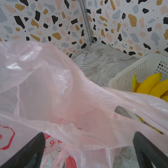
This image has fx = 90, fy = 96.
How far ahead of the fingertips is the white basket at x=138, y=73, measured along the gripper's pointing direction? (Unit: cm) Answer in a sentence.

Only counting the approach direction, the white basket at x=138, y=73 is forward of the fingertip plane by 34.1 centimeters.

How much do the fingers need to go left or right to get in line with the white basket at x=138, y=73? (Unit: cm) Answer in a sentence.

Relative to the jaws, the side-to-side position of the white basket at x=138, y=73 is 22.1 centimeters to the right.

